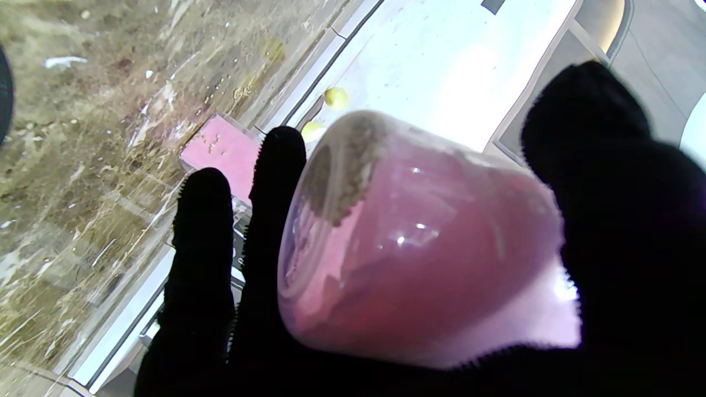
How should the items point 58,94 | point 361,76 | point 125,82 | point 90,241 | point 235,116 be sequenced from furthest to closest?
point 361,76 > point 235,116 > point 90,241 > point 125,82 > point 58,94

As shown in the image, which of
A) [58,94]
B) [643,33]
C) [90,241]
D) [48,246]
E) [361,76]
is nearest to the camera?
[58,94]

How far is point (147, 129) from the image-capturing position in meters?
0.185

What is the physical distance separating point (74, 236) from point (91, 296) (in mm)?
143

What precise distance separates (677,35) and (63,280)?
1143 mm

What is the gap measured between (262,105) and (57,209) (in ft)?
0.905

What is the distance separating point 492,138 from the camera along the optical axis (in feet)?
1.832

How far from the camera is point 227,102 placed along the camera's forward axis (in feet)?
0.900

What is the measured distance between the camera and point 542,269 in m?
0.075

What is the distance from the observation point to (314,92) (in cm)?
53.8

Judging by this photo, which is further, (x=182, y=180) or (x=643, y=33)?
(x=643, y=33)

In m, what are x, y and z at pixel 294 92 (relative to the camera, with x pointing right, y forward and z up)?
(-0.085, 0.534, 0.186)

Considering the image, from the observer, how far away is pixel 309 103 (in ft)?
1.748

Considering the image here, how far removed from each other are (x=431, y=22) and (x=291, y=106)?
1.000 ft

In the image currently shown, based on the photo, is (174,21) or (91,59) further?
(174,21)

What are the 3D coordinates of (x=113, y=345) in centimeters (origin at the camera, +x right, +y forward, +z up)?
(-34.0, 44.2, -22.0)

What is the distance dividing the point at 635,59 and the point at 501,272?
87.3 cm

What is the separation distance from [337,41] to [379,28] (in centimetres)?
7.9

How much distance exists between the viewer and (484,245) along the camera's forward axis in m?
0.074

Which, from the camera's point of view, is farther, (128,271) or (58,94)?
(128,271)

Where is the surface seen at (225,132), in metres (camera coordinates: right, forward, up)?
(-0.103, 0.264, 0.057)

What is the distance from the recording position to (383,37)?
0.545 meters

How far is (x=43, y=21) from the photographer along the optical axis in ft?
0.298
